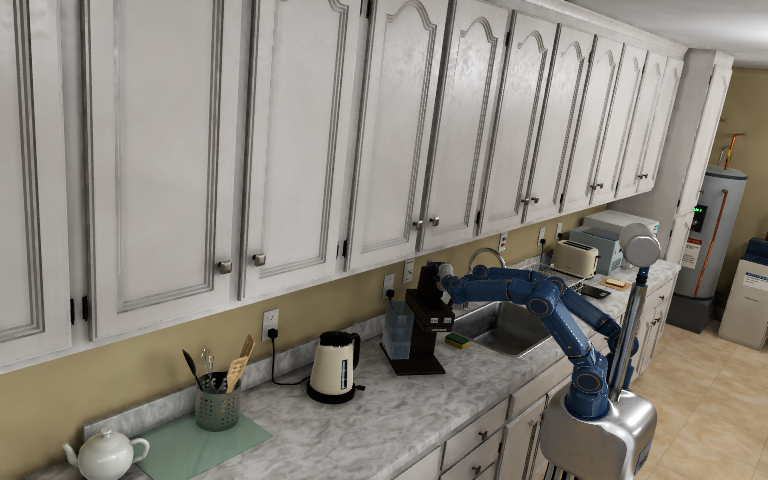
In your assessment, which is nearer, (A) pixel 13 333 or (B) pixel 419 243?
(A) pixel 13 333

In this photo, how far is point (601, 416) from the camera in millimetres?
2140

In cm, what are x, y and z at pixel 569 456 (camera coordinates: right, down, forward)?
(68.0, 79.4, 220.6)

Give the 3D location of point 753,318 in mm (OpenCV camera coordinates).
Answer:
(3345, 711, 5446)

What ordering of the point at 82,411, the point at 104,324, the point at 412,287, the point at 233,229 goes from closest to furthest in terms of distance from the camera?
the point at 104,324 < the point at 233,229 < the point at 82,411 < the point at 412,287

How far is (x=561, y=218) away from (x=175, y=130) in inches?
126.53

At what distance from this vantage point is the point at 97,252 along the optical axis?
4.161ft

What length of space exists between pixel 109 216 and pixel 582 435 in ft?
5.694

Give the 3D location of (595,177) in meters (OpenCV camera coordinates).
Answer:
(1.220, -0.361, 3.471)

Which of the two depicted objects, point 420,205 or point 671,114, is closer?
point 420,205

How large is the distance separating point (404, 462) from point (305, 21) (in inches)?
53.00

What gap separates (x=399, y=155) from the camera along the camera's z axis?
199.8 cm

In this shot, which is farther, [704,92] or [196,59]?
[704,92]

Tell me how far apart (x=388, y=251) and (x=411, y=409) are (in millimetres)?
581

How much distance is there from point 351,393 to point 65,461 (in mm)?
921

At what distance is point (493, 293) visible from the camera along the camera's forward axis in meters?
2.082

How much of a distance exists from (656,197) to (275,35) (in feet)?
12.435

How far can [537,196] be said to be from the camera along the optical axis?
2.842 meters

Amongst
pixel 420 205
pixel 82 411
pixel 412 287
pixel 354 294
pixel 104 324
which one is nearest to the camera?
pixel 104 324

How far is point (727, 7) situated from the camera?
2.256 metres

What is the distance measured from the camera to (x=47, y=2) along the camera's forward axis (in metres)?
1.072

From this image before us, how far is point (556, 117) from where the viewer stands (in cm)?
285.7

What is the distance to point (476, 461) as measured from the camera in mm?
2424
